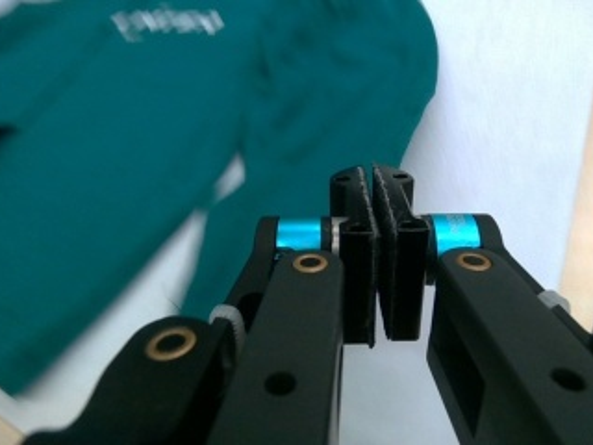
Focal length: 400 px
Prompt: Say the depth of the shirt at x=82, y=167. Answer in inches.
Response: 9.7

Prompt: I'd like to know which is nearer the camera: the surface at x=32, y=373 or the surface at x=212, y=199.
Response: surface at x=32, y=373

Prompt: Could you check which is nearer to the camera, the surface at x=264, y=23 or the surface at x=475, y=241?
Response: surface at x=475, y=241

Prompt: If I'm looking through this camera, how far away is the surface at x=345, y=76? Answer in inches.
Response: 9.5

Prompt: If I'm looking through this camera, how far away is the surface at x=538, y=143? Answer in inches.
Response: 6.9

